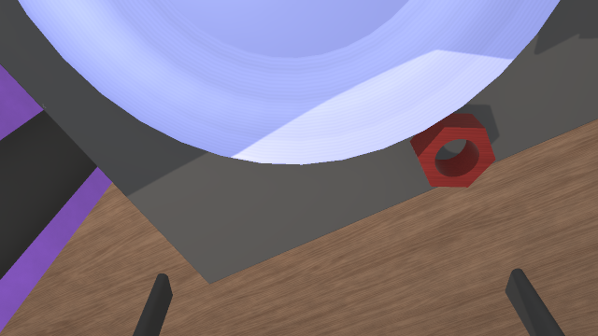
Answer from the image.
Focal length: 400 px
farther item, the nut seen at (462, 161) vs point (8, 173): Point (8, 173)
farther from viewpoint point (441, 283) vs point (341, 57): Point (441, 283)
depth order point (458, 83) vs point (115, 291) - farther: Point (115, 291)
range to point (48, 271): 1233 mm
point (237, 198) depth: 268 mm
measured distance point (8, 173) to the nut seen at (462, 161): 382 mm
